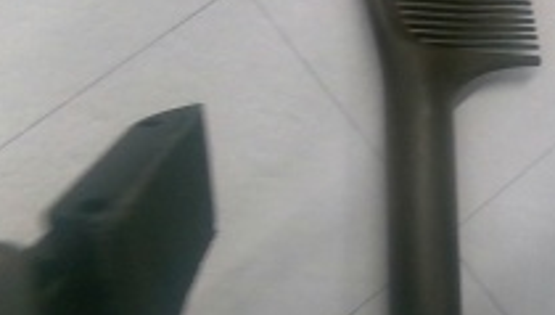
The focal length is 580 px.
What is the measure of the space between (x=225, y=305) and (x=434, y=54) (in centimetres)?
8.9

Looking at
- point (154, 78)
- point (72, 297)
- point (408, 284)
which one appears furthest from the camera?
point (154, 78)

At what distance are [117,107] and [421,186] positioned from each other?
86 millimetres

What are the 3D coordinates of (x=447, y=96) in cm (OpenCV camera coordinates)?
(4.7, -1.7, 15.5)

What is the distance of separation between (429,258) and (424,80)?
0.159 feet

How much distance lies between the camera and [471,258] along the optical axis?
0.152m

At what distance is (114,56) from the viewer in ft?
0.560

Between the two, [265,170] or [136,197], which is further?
[265,170]

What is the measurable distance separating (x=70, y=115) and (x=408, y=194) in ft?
0.310

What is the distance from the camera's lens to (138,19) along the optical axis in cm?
17.2

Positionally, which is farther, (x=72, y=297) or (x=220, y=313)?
(x=220, y=313)

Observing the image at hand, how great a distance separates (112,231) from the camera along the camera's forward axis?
77 millimetres

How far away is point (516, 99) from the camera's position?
15.9 centimetres

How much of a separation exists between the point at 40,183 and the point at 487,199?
122 millimetres

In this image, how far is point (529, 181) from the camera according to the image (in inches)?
6.09

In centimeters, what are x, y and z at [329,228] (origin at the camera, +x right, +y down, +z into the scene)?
(1.4, 2.0, 15.7)

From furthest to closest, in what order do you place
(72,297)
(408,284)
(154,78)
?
(154,78), (408,284), (72,297)

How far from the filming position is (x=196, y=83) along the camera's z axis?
167mm

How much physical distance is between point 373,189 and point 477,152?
0.103 feet

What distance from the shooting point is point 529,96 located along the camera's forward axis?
15.9cm

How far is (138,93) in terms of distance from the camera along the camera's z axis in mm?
168

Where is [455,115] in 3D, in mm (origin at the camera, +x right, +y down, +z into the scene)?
(51, -12, 160)
